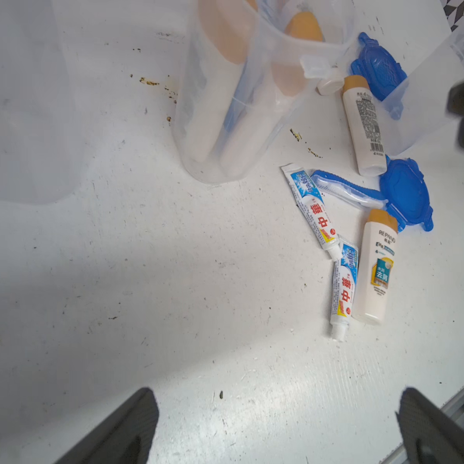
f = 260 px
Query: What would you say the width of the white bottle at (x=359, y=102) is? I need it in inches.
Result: 1.4 inches wide.
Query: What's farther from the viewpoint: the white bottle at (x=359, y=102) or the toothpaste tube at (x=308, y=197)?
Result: It would be the white bottle.
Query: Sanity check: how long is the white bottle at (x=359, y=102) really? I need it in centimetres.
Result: I'd guess 12.8 centimetres.
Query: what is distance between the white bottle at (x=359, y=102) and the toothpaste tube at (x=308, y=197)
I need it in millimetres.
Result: They're about 154 millimetres apart.
